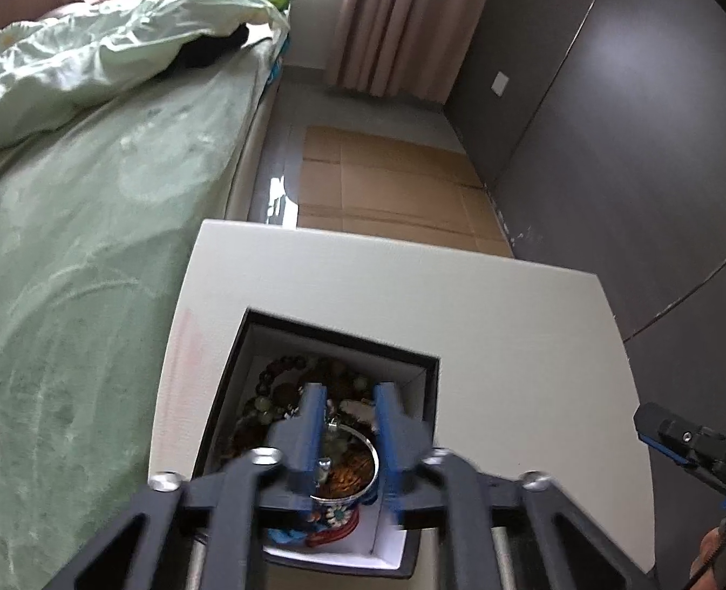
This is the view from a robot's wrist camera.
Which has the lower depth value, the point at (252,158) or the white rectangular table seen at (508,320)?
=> The white rectangular table seen at (508,320), by the look of it.
